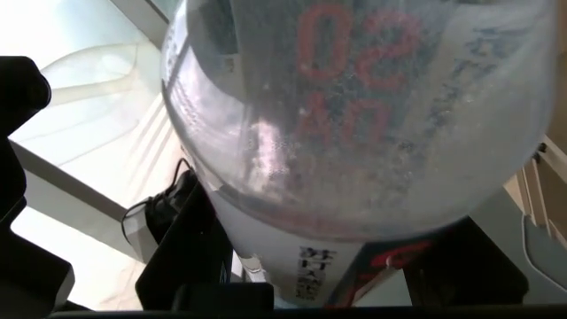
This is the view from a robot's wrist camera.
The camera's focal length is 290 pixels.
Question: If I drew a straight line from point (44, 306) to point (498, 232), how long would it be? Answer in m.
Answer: about 1.26 m

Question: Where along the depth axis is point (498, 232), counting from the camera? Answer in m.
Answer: about 1.03 m

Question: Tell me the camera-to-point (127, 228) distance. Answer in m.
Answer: about 0.62 m

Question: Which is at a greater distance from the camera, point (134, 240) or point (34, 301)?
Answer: point (134, 240)

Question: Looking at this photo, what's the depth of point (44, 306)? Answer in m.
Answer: about 0.19 m

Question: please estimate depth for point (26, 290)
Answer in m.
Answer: about 0.19 m

